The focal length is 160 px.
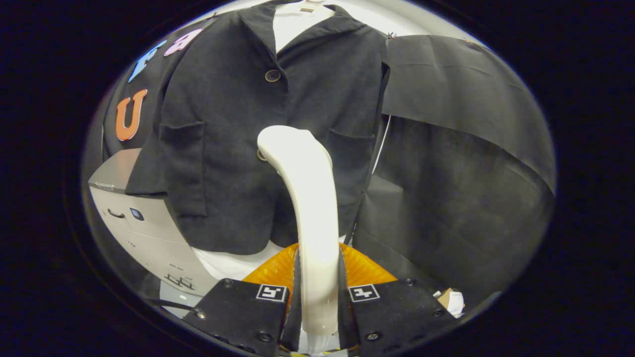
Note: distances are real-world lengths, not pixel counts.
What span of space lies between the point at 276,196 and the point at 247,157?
8.1 cm

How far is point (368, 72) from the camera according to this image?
20.8 centimetres

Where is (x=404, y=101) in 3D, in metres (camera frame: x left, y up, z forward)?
(-0.383, 0.418, 0.582)

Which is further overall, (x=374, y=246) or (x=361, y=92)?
(x=374, y=246)

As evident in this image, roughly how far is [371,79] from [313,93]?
0.118 metres

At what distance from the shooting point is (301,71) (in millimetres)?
177

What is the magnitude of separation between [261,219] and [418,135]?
29.26 inches

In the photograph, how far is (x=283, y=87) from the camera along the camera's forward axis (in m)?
0.177

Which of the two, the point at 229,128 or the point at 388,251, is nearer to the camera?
the point at 229,128

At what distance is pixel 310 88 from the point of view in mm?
195

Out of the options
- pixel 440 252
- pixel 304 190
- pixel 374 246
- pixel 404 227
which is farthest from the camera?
pixel 374 246

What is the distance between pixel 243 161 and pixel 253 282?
0.174 m

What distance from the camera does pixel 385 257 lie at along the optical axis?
820 millimetres

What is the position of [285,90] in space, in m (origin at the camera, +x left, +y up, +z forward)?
(0.050, 0.141, 0.181)

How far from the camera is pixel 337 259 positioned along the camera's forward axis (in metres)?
0.106

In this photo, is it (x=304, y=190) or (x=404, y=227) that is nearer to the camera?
(x=304, y=190)

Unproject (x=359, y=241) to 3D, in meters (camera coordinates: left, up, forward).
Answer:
(-0.268, -0.500, 1.036)

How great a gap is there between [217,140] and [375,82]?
10.95 inches

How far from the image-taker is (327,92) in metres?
0.206

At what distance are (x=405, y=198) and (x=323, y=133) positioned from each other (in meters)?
0.679

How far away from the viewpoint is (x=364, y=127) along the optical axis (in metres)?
0.253

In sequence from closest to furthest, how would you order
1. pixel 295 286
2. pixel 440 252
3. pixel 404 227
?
pixel 295 286
pixel 440 252
pixel 404 227

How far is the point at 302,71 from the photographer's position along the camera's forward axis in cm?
17.8
